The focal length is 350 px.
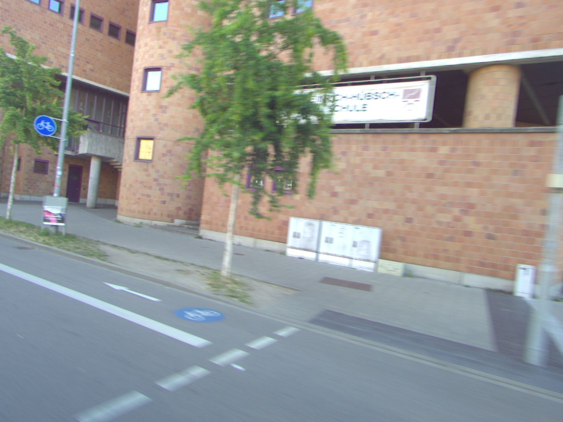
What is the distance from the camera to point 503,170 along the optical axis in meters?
10.3

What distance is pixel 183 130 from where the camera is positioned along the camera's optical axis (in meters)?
16.8

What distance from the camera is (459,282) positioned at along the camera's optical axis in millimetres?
10527

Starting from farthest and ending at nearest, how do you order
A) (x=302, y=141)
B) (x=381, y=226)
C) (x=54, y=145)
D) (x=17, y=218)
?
(x=17, y=218), (x=54, y=145), (x=381, y=226), (x=302, y=141)

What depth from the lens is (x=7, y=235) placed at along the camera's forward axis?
10.1 meters

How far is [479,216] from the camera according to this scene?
10432mm

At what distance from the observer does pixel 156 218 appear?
16631 millimetres

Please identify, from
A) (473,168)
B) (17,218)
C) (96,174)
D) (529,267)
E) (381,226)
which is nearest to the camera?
(529,267)

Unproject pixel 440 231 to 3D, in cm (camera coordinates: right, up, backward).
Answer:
(486, -61, -1083)

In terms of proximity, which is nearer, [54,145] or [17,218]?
[54,145]

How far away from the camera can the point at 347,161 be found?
12.3 meters

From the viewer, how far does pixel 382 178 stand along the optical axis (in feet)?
38.4

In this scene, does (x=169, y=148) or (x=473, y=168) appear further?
(x=169, y=148)

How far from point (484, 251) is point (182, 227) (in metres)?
12.5

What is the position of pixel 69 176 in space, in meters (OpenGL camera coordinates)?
(-16.21, 2.55, -25.93)

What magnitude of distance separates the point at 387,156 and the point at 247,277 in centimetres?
639

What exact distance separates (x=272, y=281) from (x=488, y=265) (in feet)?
21.3

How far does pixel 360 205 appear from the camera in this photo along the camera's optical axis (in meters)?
12.0

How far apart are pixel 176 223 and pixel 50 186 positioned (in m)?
14.6

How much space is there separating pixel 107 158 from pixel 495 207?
71.8ft

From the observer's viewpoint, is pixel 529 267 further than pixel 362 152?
No

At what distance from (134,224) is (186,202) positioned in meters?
2.78

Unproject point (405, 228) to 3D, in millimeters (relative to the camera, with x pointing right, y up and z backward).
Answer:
(3945, -542, -11268)
